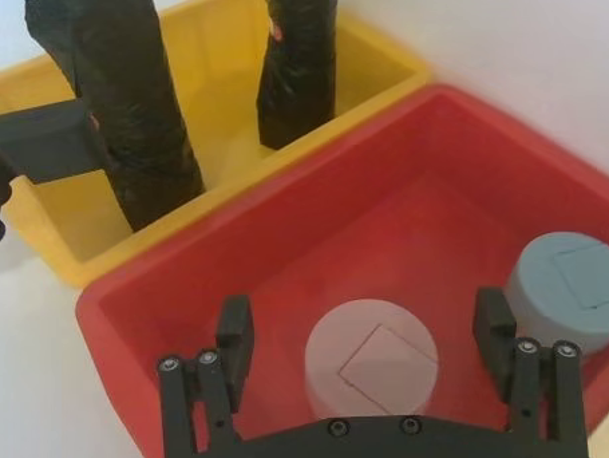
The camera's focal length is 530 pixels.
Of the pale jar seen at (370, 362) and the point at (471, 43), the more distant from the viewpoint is the point at (471, 43).
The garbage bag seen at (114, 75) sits 240 mm from the camera.
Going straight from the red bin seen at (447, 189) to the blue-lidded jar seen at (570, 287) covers 140 mm.
